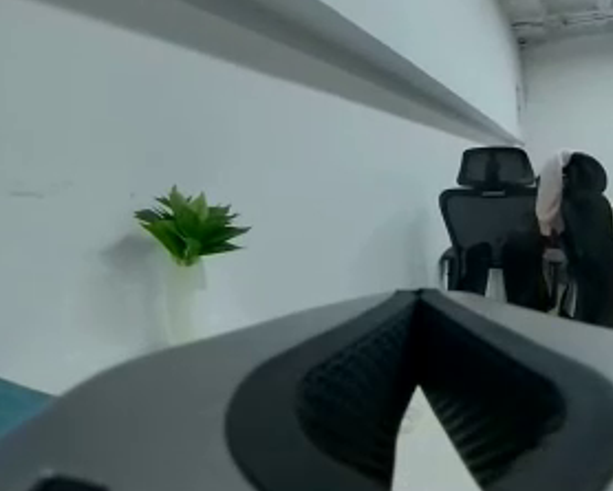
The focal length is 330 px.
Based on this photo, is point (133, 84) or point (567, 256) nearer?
point (133, 84)

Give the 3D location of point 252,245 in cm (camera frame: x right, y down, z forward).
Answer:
(-12.1, 0.2, 79.2)

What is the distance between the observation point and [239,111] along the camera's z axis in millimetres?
696

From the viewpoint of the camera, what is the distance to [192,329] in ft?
2.02

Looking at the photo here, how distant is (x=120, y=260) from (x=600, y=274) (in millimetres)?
1332

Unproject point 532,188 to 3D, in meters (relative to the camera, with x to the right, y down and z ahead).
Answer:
(0.895, -0.186, 1.129)

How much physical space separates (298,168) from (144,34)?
471mm

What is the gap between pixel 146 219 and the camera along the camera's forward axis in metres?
0.55

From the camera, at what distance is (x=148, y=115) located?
0.56 meters

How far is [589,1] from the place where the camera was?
7.037 ft

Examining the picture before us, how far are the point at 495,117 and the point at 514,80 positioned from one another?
5.057 feet

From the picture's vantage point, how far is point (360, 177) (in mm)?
1073

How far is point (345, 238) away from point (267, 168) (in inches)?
14.76

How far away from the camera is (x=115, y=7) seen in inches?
18.25

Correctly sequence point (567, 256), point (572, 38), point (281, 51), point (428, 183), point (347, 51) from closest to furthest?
point (281, 51) < point (347, 51) < point (567, 256) < point (428, 183) < point (572, 38)

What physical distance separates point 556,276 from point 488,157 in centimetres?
76.2

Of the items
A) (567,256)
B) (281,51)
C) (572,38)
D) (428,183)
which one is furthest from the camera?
(572,38)

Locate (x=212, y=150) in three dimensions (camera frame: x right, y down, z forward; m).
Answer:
(-0.194, -0.180, 0.674)

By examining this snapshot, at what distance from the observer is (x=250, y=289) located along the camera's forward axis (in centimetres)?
80.4

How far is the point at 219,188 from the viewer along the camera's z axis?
703 mm

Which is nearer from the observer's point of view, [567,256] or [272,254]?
[272,254]

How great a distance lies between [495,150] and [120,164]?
123.9 centimetres
